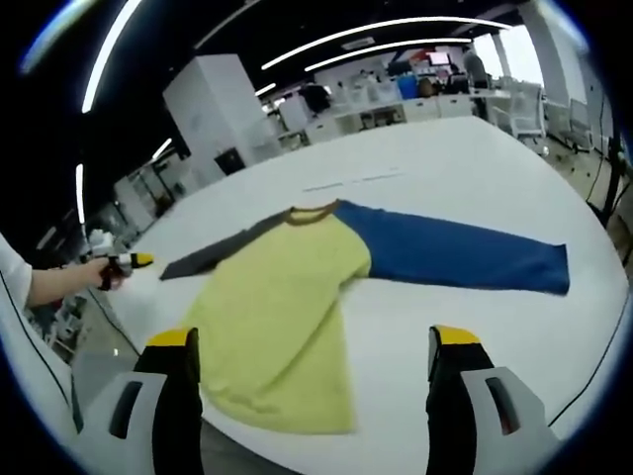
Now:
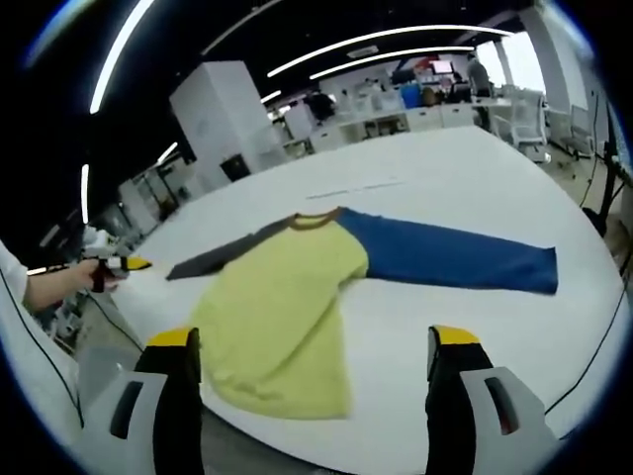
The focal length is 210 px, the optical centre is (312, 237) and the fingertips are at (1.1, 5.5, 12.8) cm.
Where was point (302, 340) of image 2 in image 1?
[302, 347]
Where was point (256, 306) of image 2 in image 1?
[251, 308]
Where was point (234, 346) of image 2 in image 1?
[230, 353]
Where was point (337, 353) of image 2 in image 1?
[340, 362]
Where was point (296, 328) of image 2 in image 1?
[294, 333]
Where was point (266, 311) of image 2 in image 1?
[262, 314]
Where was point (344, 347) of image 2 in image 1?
[347, 355]
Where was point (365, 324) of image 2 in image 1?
[369, 329]
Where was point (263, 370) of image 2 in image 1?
[261, 380]
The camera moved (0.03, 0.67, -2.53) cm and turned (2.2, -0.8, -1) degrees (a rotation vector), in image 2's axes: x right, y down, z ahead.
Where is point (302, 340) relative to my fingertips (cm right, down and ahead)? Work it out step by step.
In image 1: (302, 347)
Lens distortion: too large to triangulate
Depth ≈ 24.2 cm
Right of the camera ≈ -1.3 cm
Down from the camera ≈ 13.0 cm
Offset = (right, down, depth) − fingertips = (-1.3, 13.0, 24.2) − (1.1, 5.5, 12.8) = (-2.4, 7.5, 11.4) cm
Between the fingers? no
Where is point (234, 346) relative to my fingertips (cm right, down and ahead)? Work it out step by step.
In image 1: (230, 353)
Lens distortion: too large to triangulate
Depth ≈ 26.0 cm
Right of the camera ≈ -11.2 cm
Down from the camera ≈ 15.8 cm
Offset = (right, down, depth) − fingertips = (-11.2, 15.8, 26.0) − (1.1, 5.5, 12.8) = (-12.3, 10.3, 13.2) cm
Between the fingers? no
